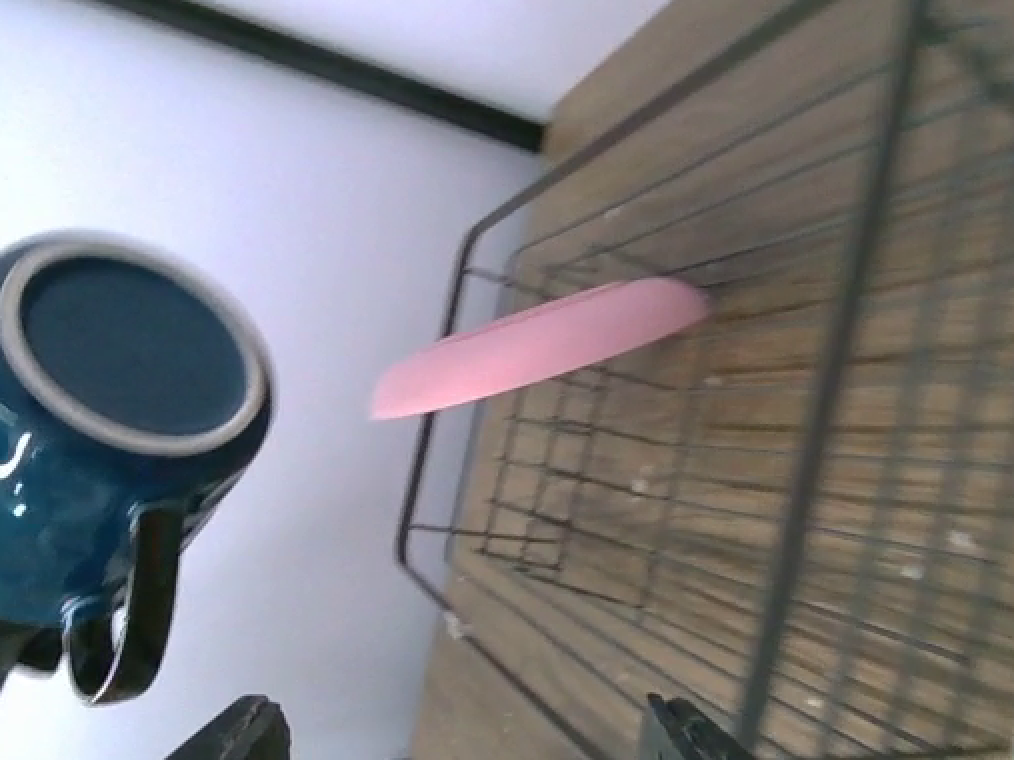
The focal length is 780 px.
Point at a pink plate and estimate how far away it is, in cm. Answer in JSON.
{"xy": [565, 335], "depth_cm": 36.2}
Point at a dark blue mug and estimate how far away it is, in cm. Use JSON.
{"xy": [93, 409], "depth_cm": 18.8}
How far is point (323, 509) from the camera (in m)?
0.85
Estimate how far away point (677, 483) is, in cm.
45.3
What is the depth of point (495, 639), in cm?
66.5
